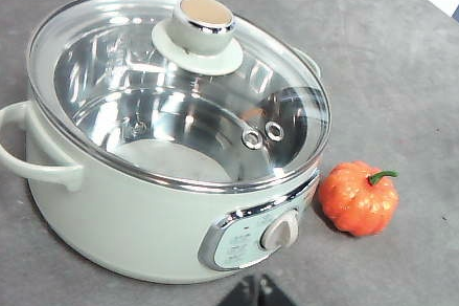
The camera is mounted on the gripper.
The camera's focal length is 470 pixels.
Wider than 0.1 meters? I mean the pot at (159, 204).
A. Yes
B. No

A

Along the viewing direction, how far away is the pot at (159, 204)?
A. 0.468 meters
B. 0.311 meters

B

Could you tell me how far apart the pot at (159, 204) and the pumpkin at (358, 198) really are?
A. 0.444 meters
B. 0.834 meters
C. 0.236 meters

C

